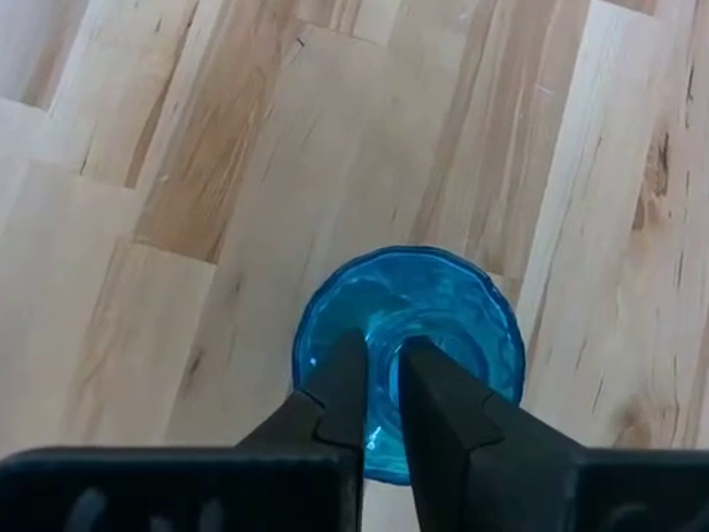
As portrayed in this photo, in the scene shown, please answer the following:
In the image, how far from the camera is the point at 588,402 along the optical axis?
21.6 centimetres

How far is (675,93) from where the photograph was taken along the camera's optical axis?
0.23 m

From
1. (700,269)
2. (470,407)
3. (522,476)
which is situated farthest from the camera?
(700,269)

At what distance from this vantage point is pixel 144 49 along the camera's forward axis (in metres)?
0.21

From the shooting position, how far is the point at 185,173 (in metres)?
0.21

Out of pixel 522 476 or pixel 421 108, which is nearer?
pixel 522 476

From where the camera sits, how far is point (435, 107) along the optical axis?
220mm

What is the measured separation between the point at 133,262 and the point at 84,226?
0.03 metres

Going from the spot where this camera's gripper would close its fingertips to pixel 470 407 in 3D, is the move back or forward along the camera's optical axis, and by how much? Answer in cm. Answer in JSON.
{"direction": "back", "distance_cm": 3.9}

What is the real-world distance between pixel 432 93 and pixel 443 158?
0.101 ft

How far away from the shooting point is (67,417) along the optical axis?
196mm

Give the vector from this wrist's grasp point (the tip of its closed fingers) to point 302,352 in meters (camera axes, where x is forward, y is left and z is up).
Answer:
(0.008, 0.020, -0.001)

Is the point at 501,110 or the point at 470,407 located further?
the point at 501,110

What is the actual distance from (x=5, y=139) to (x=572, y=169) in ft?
0.83

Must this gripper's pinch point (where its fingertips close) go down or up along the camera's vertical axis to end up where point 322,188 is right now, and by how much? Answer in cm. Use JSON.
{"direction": "up", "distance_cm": 5.4}

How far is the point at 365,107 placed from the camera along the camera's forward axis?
217 millimetres

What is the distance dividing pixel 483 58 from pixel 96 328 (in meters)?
0.21

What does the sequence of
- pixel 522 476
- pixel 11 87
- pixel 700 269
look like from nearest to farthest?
pixel 522 476 → pixel 11 87 → pixel 700 269

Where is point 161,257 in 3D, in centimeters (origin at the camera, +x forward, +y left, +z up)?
(20.4, 8.3, 0.3)

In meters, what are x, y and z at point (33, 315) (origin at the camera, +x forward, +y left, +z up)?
(0.197, 0.136, -0.021)

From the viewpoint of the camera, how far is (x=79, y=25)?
20.8 cm

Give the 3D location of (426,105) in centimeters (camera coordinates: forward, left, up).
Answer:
(22.0, -3.2, 7.3)

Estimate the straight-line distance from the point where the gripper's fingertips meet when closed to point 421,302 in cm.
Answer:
1.5

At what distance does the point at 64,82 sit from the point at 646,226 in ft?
0.89

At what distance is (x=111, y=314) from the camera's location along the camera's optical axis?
200 mm

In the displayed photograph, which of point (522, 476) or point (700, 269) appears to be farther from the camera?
point (700, 269)

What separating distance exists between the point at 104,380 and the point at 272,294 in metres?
0.08
